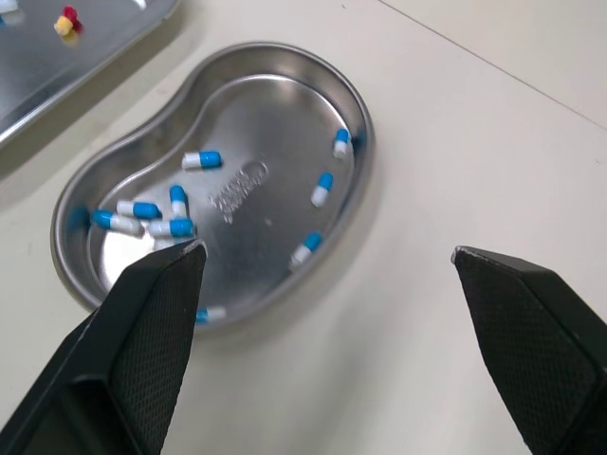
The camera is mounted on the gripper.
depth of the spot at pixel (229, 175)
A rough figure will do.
0.21 metres.
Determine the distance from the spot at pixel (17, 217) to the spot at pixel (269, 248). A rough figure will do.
0.13 metres.
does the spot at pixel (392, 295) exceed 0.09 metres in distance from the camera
Yes.
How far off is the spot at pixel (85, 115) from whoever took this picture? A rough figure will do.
0.21 metres.
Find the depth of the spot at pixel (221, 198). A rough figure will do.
0.20 metres.
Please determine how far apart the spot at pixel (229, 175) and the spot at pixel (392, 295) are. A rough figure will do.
0.11 metres.
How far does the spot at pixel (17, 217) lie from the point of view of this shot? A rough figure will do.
0.19 metres.
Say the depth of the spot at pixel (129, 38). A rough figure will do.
0.21 metres.
